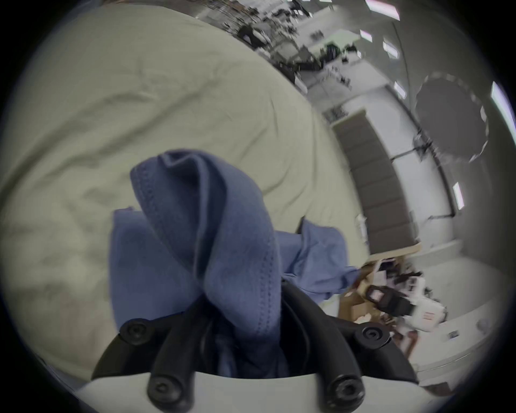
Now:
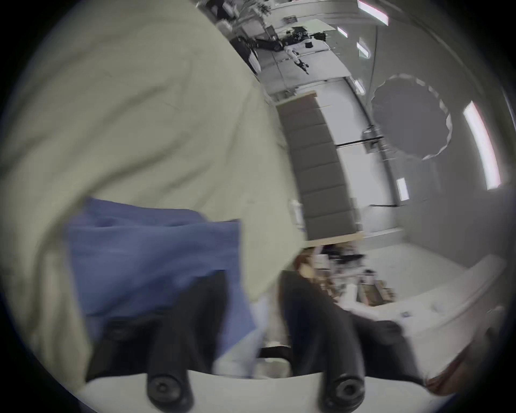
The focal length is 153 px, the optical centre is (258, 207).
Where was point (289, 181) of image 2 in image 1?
[353, 198]
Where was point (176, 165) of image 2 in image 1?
[286, 187]
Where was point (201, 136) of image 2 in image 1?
[294, 164]
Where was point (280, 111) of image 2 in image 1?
[336, 132]
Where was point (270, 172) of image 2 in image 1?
[339, 191]
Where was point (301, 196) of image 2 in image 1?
[364, 211]
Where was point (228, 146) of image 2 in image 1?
[310, 171]
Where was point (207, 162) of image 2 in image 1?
[302, 184]
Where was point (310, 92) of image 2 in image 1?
[360, 110]
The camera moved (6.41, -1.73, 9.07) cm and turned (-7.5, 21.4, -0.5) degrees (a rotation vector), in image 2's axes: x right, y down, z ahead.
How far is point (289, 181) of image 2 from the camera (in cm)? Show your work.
In image 1: (353, 198)
Lens distortion: too large to triangulate
Depth ~ 82.3 cm
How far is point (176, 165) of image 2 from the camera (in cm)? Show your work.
In image 1: (286, 187)
Lens distortion: too large to triangulate
Depth ~ 19.7 cm
